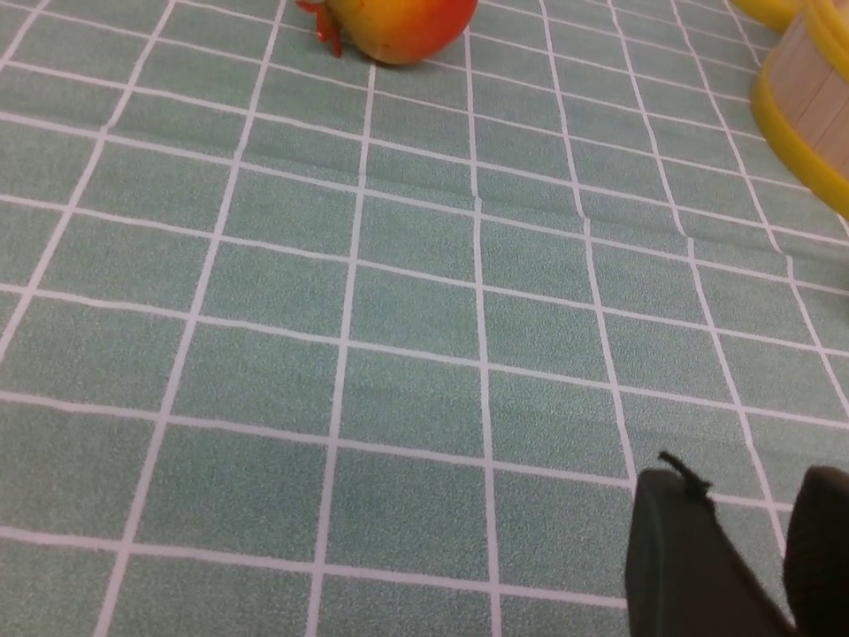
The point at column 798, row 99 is 2.6 centimetres above the table.
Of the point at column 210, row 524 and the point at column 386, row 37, the point at column 386, row 37 is higher.
